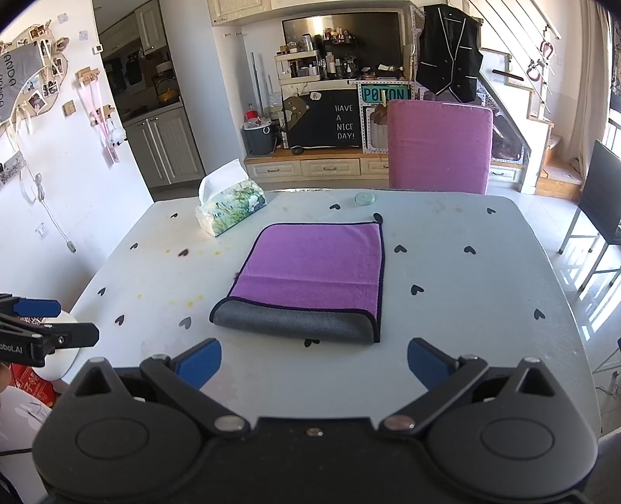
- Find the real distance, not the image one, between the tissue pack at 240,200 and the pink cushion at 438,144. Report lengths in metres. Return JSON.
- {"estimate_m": 1.58}
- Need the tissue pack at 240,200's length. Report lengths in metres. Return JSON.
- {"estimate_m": 0.18}
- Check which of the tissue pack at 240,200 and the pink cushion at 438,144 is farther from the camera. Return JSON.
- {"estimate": "pink cushion"}
